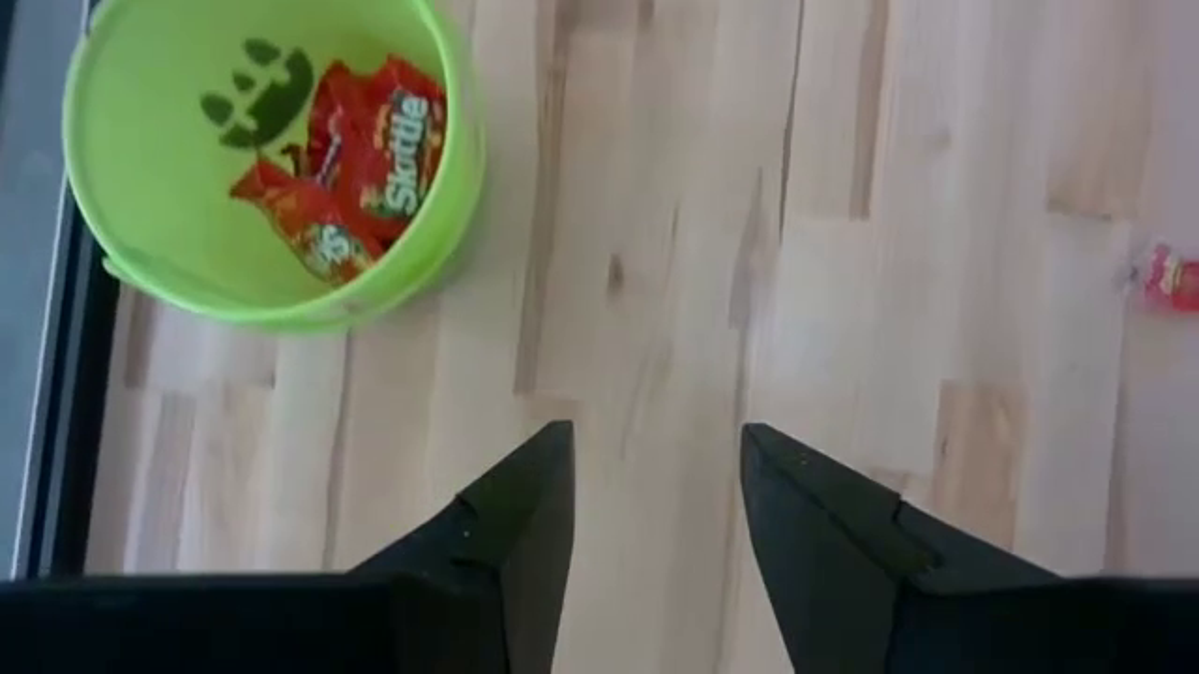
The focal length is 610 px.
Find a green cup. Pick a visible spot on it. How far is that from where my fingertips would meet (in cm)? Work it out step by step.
Where the fingertips would meet: pixel (661, 448), depth ≈ 11.0 cm
Green cup: pixel (197, 72), depth ≈ 25.6 cm
Forward = object depth − fingertip depth = 25.6 − 11.0 = 14.6 cm
Right of the fingertips ≈ -18.4 cm
Down from the fingertips ≈ -13.4 cm
Total distance = √(forward² + right² + down²) = √(14.6² + (-18.4)² + (-13.4)²) = 27.0 cm
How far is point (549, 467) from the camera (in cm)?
8.4
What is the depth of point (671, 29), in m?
0.32
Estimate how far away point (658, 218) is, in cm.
31.9
